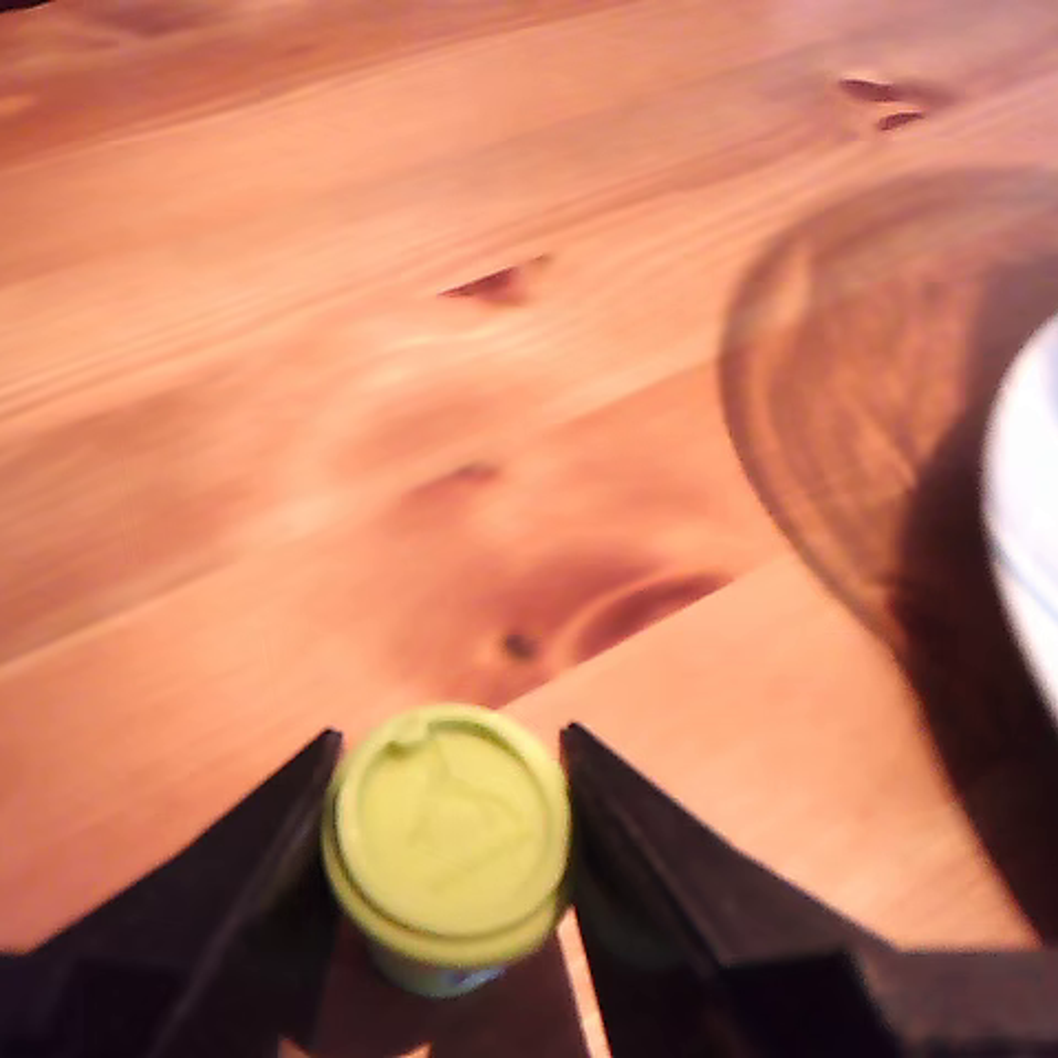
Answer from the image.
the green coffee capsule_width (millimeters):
29
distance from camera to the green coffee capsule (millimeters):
108
